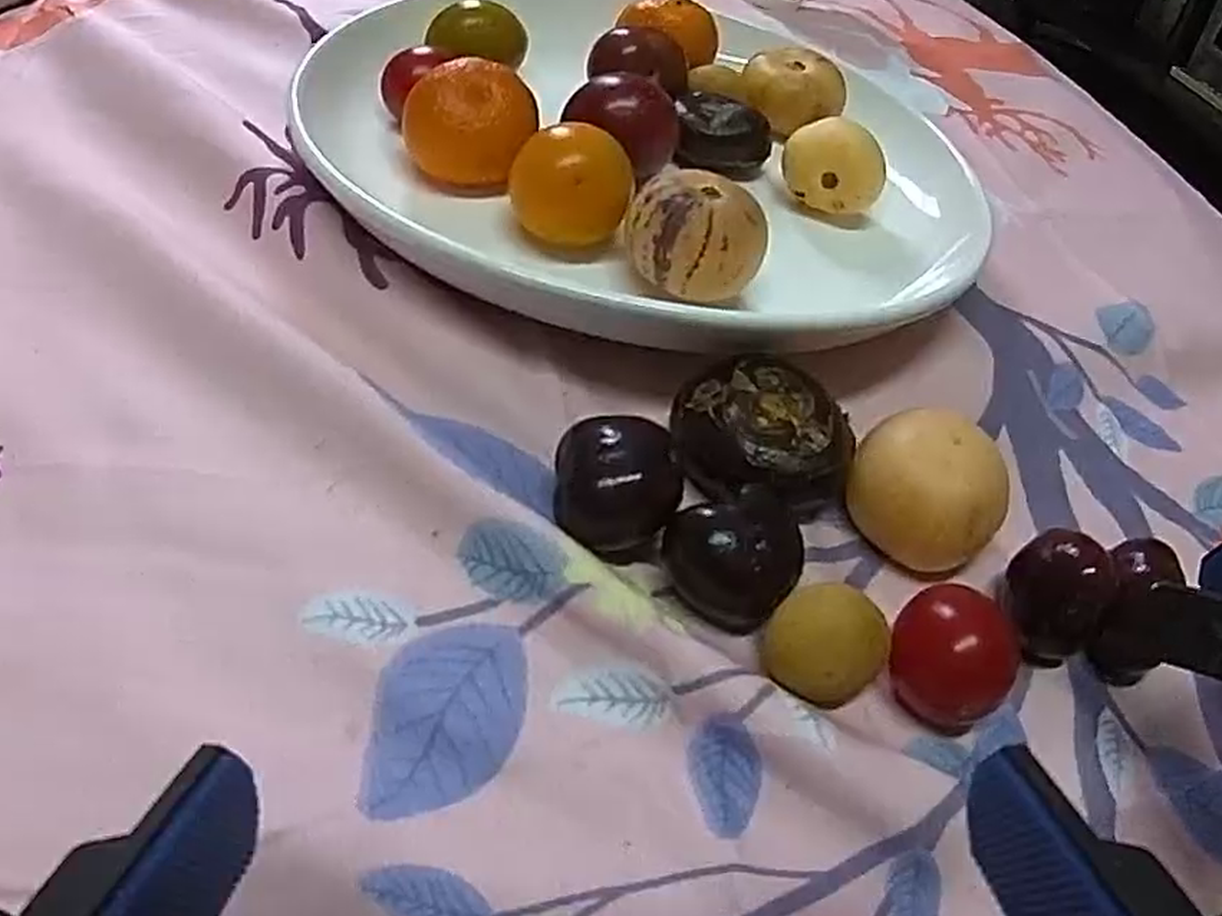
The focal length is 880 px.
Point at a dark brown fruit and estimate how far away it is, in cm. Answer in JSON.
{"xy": [756, 421], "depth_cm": 21.2}
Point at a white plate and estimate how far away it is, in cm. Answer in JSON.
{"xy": [836, 284], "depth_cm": 28.6}
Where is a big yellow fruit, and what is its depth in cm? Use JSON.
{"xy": [924, 478], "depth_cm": 20.7}
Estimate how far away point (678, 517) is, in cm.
19.6
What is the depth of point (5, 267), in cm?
23.0
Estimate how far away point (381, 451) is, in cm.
20.6
